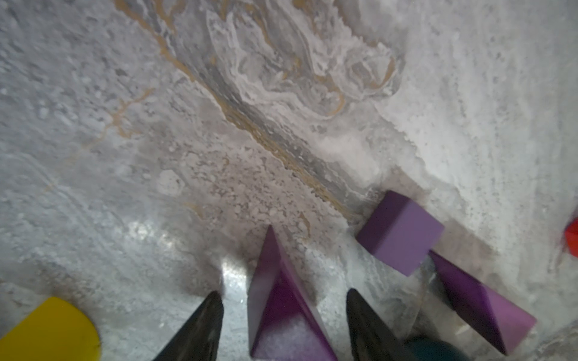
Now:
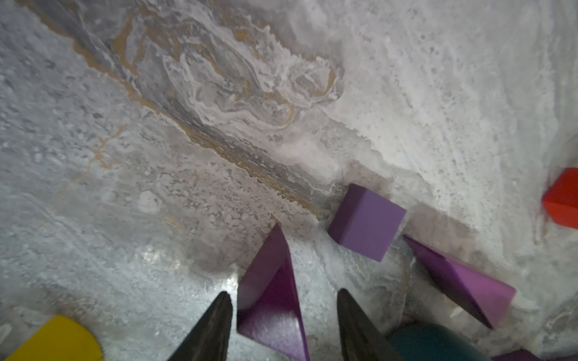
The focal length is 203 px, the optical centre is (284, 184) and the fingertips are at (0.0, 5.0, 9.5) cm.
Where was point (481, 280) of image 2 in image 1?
[509, 308]
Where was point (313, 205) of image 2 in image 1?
[346, 208]
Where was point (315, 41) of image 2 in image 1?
[381, 24]
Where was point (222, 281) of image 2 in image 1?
[238, 277]
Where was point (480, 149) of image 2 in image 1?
[520, 171]
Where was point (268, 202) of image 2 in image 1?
[300, 199]
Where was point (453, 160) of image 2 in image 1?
[493, 179]
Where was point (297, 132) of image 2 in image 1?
[343, 126]
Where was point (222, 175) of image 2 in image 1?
[255, 163]
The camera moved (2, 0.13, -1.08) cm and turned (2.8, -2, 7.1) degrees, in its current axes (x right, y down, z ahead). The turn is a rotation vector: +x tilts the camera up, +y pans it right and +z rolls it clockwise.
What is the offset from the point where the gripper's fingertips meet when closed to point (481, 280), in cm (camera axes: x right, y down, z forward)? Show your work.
Match in image 1: (509, 308)
Lens distortion: small
With the camera's turn undone = (509, 308) rotated by (-2.8, 2, -7.1) degrees = (548, 296)
Shift in x = 548 - 481 = 67 px
Pixels from centre = 548 - 284 = 264 px
Depth = (focal length * move right - pixels from centre * move ahead) / shift = (203 * 2 - 264 * (-1.08)) / 67 = (406 - (-285.12)) / 67 = 691.12 / 67 = 10.3 cm
Right of the camera ≈ 10.1 cm
Down from the camera ≈ 4.6 cm
Offset = (right, down, depth) - fingertips = (10.1, 4.6, 10.3) - (0.0, 5.0, 9.5) = (10.1, -0.4, 0.8) cm
Would the fingertips close on that exact spot? no
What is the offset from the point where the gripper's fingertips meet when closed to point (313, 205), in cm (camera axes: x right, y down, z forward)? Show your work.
Match in image 1: (346, 208)
Lens distortion: small
With the camera's turn undone = (346, 208) rotated by (-2.8, 2, -7.1) degrees = (357, 210)
Shift in x = 357 - 313 = 44 px
Pixels from centre = 357 - 284 = 73 px
Depth = (focal length * move right - pixels from centre * move ahead) / shift = (203 * 2 - 73 * (-1.08)) / 44 = (406 - (-78.84)) / 44 = 484.84 / 44 = 11.0 cm
Right of the camera = (x - centre x) * depth / focal length = (313 - 284) * 11.0 / 203 = 1.6 cm
Down from the camera = (y - centre y) * depth / focal length = (205 - 184) * 11.0 / 203 = 1.1 cm
Offset = (right, down, depth) - fingertips = (1.6, 1.1, 11.0) - (0.0, 5.0, 9.5) = (1.6, -3.9, 1.5) cm
Would the fingertips close on that exact spot? no
